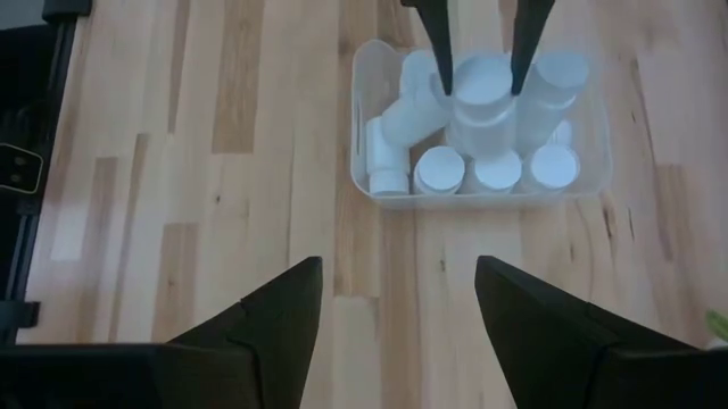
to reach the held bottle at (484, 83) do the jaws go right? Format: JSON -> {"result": true}
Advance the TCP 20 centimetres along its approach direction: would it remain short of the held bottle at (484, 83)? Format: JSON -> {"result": false}
